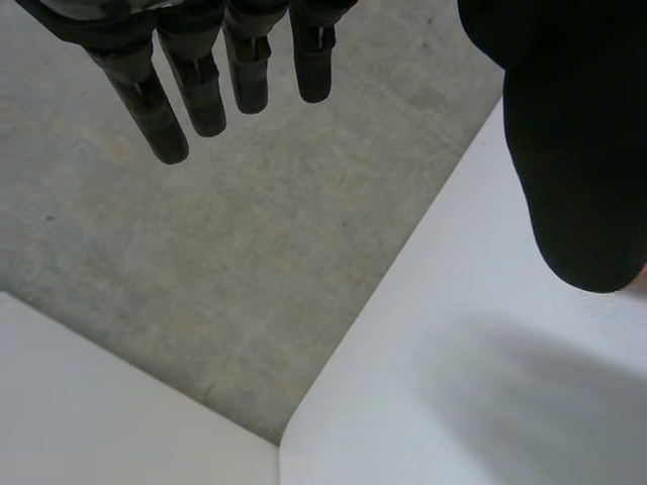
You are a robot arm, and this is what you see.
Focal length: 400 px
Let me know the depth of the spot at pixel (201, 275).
0.609 m.

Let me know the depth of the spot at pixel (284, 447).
0.593 m.

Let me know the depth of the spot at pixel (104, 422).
0.441 m.

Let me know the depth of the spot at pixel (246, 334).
0.626 m.

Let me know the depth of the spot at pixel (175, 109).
0.583 m.

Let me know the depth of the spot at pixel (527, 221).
0.365 m.

